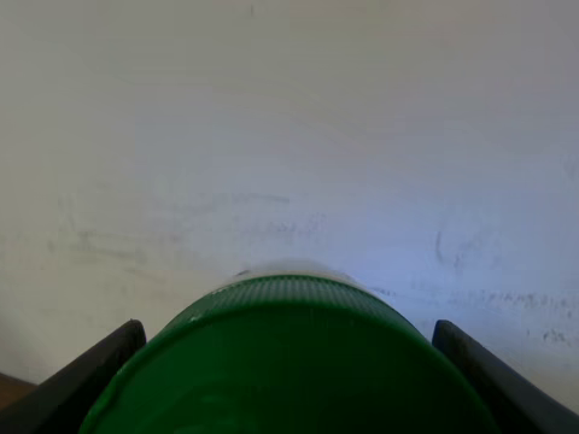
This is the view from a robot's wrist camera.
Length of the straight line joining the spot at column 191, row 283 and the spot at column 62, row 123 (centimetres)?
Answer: 11.7
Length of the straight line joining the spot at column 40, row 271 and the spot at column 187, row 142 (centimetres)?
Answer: 17.7
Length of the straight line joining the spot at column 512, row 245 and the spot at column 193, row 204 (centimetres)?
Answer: 14.8
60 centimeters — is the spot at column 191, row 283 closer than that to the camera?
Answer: yes
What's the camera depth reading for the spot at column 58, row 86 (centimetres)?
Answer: 21.0
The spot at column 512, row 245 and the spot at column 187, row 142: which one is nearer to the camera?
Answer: spot at column 512, row 245
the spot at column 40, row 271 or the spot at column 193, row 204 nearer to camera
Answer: spot at column 193, row 204
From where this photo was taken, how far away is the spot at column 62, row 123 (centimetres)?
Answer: 21.9
